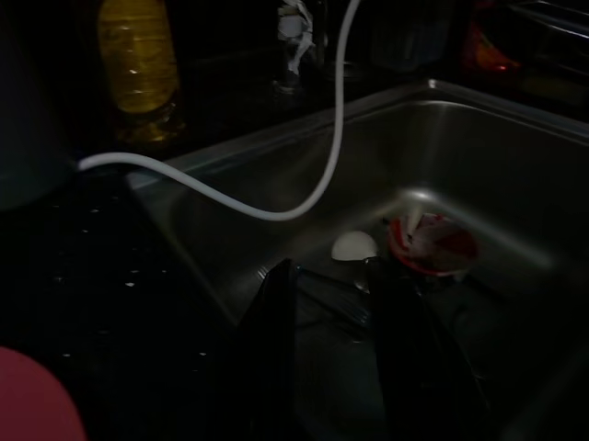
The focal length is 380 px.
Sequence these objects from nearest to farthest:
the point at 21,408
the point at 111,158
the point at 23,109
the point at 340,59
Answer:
the point at 21,408 < the point at 23,109 < the point at 111,158 < the point at 340,59

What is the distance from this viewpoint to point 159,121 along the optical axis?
16.39 inches

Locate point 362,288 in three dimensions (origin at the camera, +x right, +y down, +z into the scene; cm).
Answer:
(9.2, 9.9, 53.1)

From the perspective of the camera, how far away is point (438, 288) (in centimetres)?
52.0

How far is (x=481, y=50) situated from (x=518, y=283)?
1.188 ft

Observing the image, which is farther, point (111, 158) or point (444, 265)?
point (444, 265)

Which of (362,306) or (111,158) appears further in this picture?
(362,306)

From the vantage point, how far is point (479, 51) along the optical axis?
58.5 cm

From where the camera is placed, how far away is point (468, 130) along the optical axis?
22.87 inches

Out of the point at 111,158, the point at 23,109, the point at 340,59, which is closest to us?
the point at 23,109

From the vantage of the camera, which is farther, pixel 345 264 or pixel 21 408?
pixel 345 264

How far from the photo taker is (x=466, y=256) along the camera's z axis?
1.725 ft

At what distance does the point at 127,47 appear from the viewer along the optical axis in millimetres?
368

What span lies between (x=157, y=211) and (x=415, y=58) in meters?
0.490

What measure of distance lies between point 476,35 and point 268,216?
44.5cm

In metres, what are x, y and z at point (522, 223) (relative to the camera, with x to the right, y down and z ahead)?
(0.347, 0.008, 0.573)

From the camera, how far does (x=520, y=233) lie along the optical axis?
0.578m

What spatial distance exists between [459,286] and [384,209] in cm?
17.4

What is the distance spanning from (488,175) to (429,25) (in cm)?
25.5

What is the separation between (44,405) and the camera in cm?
17.0

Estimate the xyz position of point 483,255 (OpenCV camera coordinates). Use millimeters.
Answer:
(289, 58, 576)

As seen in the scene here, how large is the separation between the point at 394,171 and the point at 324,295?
0.819ft

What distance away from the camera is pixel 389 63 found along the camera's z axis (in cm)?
60.9
